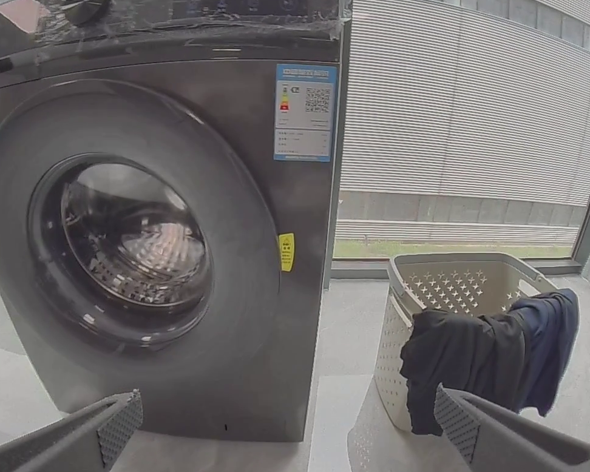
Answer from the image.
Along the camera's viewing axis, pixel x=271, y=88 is 32.9 centimeters out.
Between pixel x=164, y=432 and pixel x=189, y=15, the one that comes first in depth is pixel x=189, y=15.
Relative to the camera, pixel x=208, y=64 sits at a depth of 31.3 centimeters.
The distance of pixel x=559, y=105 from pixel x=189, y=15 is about 157.0 centimeters.
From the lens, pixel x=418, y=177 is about 120.8 centimeters away.
